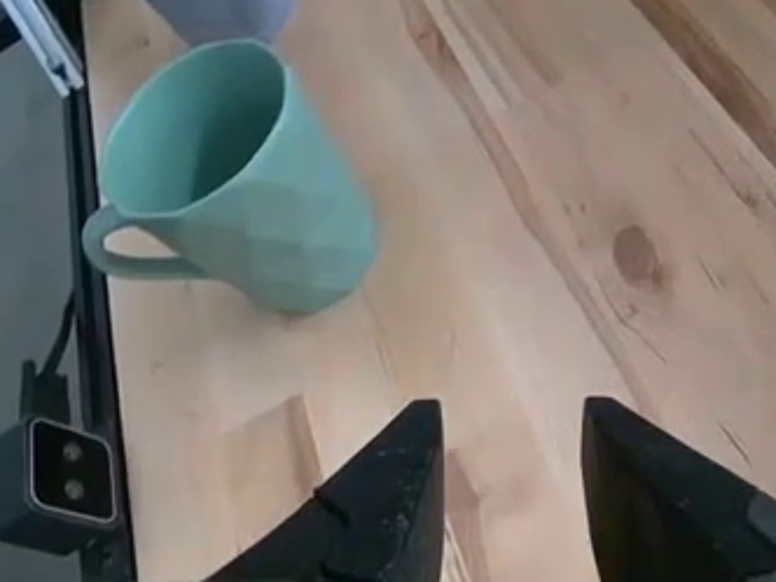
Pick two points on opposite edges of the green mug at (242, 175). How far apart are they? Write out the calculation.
True size ~ 9.4 cm
Opposite edges: (221, 278), (268, 49)
Apparent size = sqrt((268 - 221)**2 + (278 - 49)**2) = 234 px
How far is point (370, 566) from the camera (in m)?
0.061
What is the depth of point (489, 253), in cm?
33.7
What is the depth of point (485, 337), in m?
0.318
